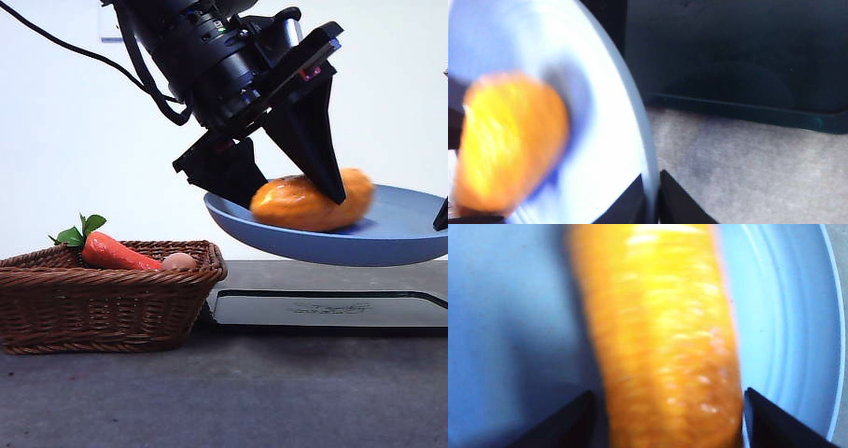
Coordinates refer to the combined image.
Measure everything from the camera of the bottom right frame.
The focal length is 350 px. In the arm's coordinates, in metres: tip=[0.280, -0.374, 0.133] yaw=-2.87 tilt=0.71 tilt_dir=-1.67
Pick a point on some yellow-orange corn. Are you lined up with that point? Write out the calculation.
Yellow-orange corn: pixel (657, 338)
Where the gripper would land if lowered vertically: (674, 399)
Error right in the picture ≈ -0.011 m
Error up in the picture ≈ 0.018 m
Picture right, in the arm's axes = (cos(yaw), sin(yaw)) = (cos(-2.87), sin(-2.87)) = (-0.963, -0.268)
Picture up, in the arm's axes = (-sin(yaw), cos(yaw)) = (0.268, -0.963)
Move = error right * picture right + error up * picture up = -0.011 * (-0.963, -0.268) + 0.018 * (0.268, -0.963) = (0.015, -0.014) m
New position = tip + move = (0.280, -0.374) + (0.015, -0.014) = (0.295, -0.388) m
Distance to move = sqrt(0.015^2 + (-0.014)^2) = 0.021 m
Lined up (within 0.02 m)? 0.021 >= 0.02, so no
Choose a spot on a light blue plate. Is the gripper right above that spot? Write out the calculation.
Light blue plate: pixel (492, 283)
Where the gripper would land if lowered vertically: (674, 399)
Error right in the picture ≈ -0.065 m
Error up in the picture ≈ 0.044 m
Picture right, in the arm's axes = (cos(yaw), sin(yaw)) = (cos(-2.87), sin(-2.87)) = (-0.963, -0.268)
Picture up, in the arm's axes = (-sin(yaw), cos(yaw)) = (0.268, -0.963)
Move = error right * picture right + error up * picture up = -0.065 * (-0.963, -0.268) + 0.044 * (0.268, -0.963) = (0.074, -0.025) m
New position = tip + move = (0.280, -0.374) + (0.074, -0.025) = (0.354, -0.399) m
Distance to move = sqrt(0.074^2 + (-0.025)^2) = 0.078 m
Lined up (within 0.02 m)? 0.078 >= 0.02, so no
